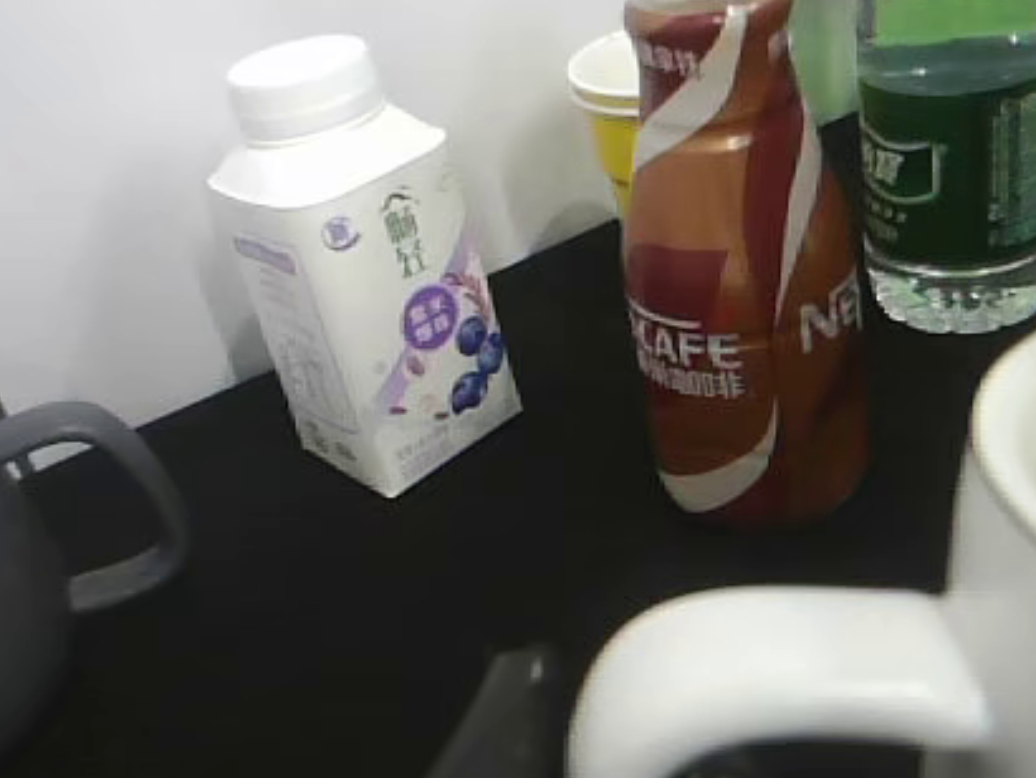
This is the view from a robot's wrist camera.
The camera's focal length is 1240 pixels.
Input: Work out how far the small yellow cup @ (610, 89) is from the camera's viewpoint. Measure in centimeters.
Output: Around 39.0 centimeters.
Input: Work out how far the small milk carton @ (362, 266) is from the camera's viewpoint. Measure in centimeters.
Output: Around 33.1 centimeters.
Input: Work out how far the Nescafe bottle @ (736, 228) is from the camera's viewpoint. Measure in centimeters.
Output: Around 27.9 centimeters.
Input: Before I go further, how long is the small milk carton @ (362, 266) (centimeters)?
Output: Somewhere around 12.4 centimeters.
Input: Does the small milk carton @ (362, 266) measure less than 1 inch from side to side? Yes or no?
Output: No.
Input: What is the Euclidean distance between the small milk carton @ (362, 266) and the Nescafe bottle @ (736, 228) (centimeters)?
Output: Looks like 10.6 centimeters.
